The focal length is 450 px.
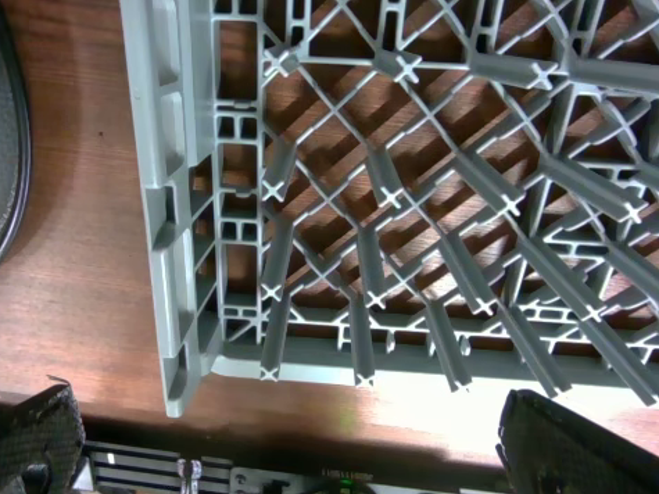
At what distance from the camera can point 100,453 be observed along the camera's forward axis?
0.389 meters

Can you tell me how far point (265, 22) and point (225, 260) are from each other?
15.5 cm

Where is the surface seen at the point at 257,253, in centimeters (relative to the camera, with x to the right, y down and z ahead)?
(-5.0, 0.4, 30.6)

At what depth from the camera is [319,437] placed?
0.397m

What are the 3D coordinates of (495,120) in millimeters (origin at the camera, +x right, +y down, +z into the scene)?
(100, -77, 280)

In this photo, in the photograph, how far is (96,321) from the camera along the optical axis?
349 mm

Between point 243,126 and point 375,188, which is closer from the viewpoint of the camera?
point 375,188

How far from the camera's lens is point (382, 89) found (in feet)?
0.896

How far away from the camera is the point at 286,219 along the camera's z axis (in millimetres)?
301

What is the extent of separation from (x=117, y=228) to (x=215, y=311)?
3.69 inches

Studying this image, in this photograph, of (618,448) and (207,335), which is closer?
(618,448)

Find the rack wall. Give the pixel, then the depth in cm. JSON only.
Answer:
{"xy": [178, 206], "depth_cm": 22.5}

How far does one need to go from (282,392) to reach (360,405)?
6.6 centimetres

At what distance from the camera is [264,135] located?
0.900 ft

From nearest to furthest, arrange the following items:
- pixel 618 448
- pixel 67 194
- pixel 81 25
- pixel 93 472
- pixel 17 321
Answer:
pixel 618 448 < pixel 81 25 < pixel 67 194 < pixel 17 321 < pixel 93 472

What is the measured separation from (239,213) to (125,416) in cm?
23.7

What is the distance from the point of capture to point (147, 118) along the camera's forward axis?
7.14 inches

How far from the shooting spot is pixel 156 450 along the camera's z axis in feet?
1.275
